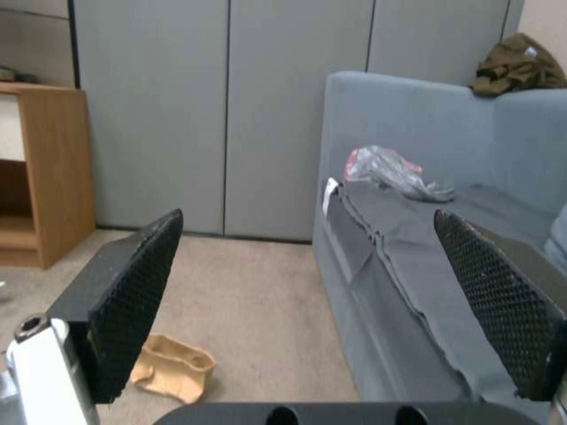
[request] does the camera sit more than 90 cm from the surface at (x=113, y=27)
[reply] yep
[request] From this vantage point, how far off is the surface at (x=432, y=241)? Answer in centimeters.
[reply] 56.2 cm
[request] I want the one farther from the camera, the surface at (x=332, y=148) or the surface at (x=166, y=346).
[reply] the surface at (x=332, y=148)
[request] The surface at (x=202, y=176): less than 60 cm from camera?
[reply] nope
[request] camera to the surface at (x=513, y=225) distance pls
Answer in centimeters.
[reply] 73.8 cm
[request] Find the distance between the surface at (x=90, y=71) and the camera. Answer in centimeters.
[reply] 111.8 cm
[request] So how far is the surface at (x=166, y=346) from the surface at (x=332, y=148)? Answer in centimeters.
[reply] 75.8 cm
